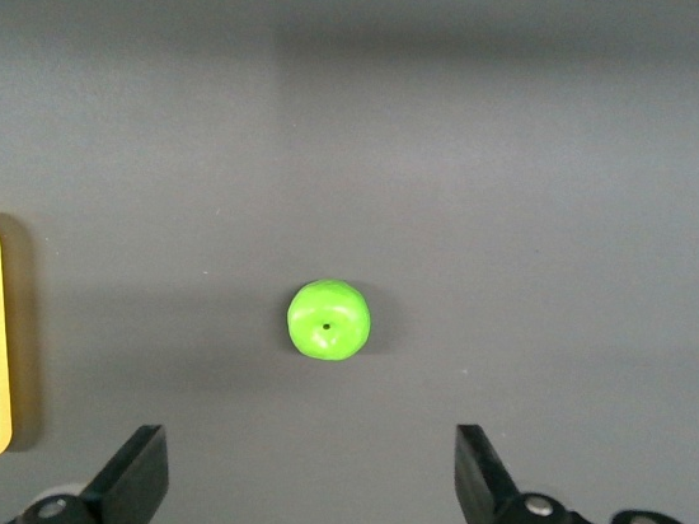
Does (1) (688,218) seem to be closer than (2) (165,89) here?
No

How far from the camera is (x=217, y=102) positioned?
47.6cm

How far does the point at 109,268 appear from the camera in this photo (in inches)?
19.72

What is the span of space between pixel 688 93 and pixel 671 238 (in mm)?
142

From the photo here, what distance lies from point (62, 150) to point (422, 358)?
1.392ft

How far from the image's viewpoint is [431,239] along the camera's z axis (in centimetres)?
50.5

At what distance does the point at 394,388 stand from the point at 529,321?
0.159m

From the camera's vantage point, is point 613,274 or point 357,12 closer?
point 357,12

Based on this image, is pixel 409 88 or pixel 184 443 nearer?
pixel 409 88

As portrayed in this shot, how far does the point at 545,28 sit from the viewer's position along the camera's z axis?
1.553 feet

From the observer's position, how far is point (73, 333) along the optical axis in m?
0.512

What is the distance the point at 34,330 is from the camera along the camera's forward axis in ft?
1.674

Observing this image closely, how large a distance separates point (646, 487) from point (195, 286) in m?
0.551

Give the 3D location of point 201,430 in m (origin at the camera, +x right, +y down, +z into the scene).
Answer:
(-0.164, 0.186, 0.535)

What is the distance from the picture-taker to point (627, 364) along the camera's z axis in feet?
1.753

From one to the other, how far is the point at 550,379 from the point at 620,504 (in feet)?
0.585

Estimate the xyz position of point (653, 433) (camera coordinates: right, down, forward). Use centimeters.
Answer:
(33.8, 19.0, 54.9)

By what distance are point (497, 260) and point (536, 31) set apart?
22.2cm

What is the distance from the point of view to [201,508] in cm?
55.2

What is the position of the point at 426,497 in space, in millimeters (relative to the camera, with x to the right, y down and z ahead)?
(87, 268, 556)

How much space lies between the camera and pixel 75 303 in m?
0.506
